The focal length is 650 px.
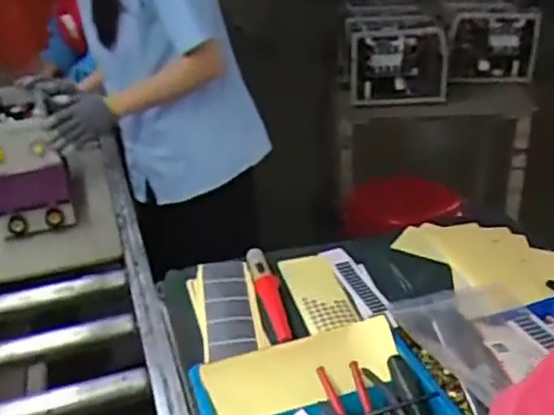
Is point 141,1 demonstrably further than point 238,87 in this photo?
No

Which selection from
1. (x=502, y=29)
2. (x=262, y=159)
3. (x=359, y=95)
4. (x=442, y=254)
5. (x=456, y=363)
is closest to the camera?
(x=456, y=363)

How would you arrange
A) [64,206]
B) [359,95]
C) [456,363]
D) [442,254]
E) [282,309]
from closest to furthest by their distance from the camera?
[456,363]
[282,309]
[442,254]
[64,206]
[359,95]

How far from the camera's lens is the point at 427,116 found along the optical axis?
199.0cm

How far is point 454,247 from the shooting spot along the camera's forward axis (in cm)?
122.8

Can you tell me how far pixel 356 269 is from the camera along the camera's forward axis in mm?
1141

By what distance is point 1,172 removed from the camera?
4.181 feet

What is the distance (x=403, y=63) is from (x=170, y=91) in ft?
2.867

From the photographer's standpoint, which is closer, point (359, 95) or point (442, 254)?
point (442, 254)

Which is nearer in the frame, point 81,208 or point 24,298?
point 24,298

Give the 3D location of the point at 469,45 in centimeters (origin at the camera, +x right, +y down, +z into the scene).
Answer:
(64.4, -54.0, 217.8)

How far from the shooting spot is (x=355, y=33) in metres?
2.189

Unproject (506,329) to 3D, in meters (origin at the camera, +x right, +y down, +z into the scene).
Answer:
(0.309, 0.164, 0.877)

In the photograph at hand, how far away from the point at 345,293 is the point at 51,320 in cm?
58.7

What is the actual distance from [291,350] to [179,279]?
34.3cm

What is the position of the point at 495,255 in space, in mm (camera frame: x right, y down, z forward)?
(415, 92, 1235)

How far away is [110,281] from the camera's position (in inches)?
48.68

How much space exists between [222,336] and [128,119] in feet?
2.301

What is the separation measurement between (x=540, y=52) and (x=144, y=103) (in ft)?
5.225

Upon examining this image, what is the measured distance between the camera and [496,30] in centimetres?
227.0

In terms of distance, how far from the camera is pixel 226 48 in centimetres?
132.5

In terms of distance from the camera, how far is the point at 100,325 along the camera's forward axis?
3.610 feet

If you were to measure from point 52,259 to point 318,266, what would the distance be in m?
0.599
